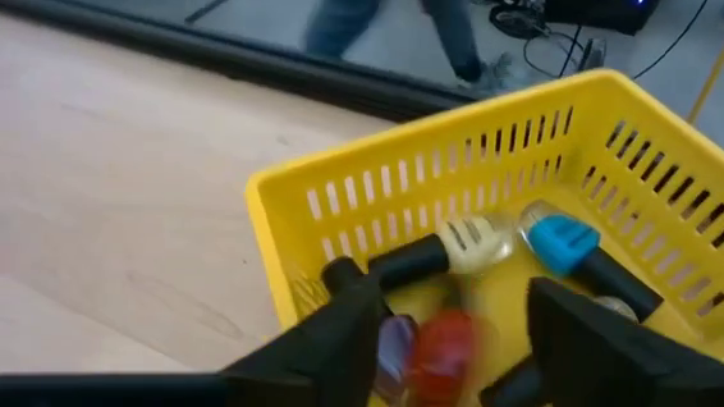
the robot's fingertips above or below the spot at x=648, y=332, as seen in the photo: Above
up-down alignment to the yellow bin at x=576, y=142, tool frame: Up 0.9 inches
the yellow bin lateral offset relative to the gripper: Right 2.5 inches
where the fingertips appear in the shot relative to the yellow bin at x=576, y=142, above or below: Below
